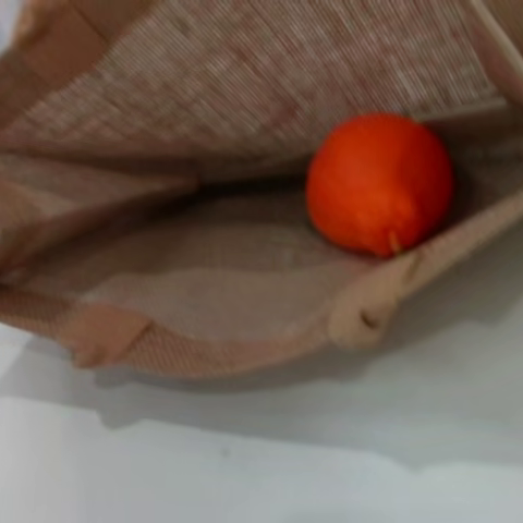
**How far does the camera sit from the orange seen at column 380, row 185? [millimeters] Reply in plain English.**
The distance from the camera to the orange seen at column 380, row 185 is 343 mm.

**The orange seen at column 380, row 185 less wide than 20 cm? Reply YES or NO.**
YES

